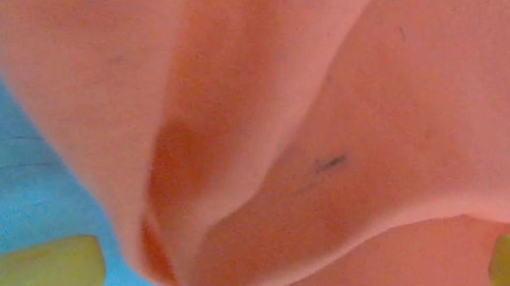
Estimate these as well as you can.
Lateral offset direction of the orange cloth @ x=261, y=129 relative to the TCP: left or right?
Left
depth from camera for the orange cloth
11.4 centimetres
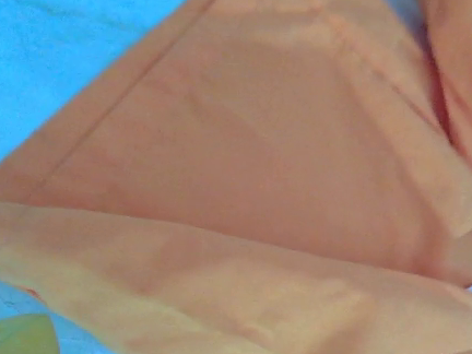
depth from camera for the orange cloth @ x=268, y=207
22.7 centimetres
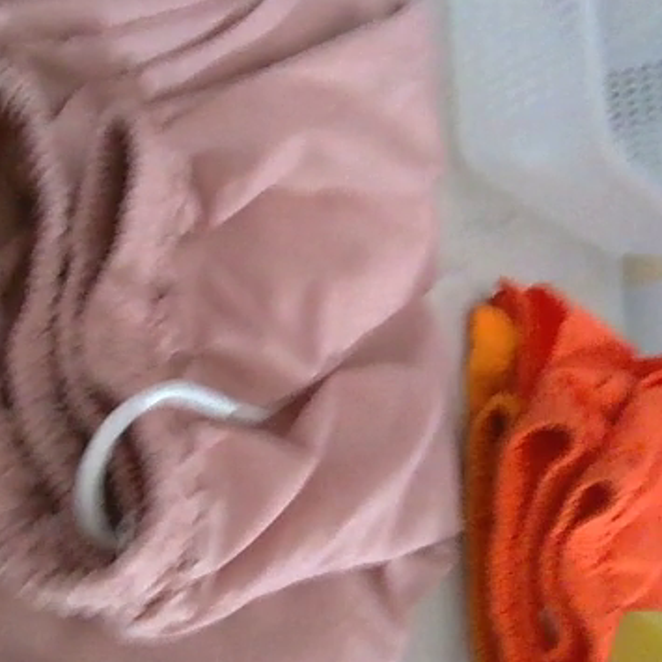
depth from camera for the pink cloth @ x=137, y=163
21.5 centimetres
